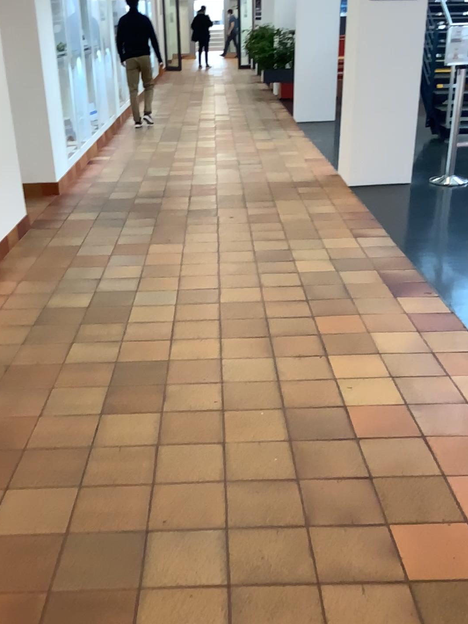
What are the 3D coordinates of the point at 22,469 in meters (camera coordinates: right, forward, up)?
(-0.76, 2.49, -0.57)

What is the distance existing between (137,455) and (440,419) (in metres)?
1.20

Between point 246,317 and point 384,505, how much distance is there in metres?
1.68

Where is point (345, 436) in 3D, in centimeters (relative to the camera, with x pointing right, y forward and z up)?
(43, 268, -48)

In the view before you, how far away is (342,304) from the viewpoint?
394 centimetres

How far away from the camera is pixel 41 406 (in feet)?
9.54

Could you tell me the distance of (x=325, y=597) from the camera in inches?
74.7

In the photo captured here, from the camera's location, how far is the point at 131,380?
3.12m

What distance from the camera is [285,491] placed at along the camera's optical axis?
7.72 ft

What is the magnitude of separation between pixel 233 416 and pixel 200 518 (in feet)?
2.13

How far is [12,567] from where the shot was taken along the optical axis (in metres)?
2.02

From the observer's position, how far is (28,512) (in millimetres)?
2265

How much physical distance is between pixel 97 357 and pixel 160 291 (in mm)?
923

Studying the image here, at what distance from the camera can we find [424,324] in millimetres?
3685

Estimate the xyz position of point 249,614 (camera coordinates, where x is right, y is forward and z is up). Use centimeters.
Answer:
(4, 184, -81)

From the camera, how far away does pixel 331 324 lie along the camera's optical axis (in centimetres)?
369
